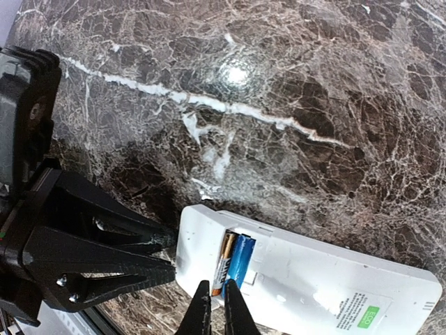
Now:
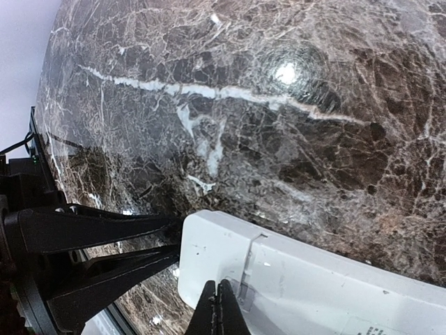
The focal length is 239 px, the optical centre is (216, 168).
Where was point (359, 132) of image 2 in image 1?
[346, 153]
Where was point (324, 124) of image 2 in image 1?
[320, 145]
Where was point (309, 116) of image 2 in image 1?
[308, 137]
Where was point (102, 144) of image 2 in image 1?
[85, 141]
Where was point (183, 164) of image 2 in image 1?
[187, 168]
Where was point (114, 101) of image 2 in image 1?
[104, 98]
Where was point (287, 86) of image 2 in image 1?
[292, 111]
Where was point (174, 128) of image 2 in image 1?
[179, 133]
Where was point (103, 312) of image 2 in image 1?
[76, 312]
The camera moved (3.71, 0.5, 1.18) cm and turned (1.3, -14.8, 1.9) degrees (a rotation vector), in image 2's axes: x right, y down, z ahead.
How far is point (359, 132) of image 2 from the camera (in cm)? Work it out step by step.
In image 1: (346, 153)
Lens distortion: too large to triangulate
Depth by eye ≈ 7.4 cm
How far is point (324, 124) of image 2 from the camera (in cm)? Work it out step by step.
In image 1: (320, 145)
Lens distortion: too large to triangulate
Depth by eye ≈ 8.2 cm
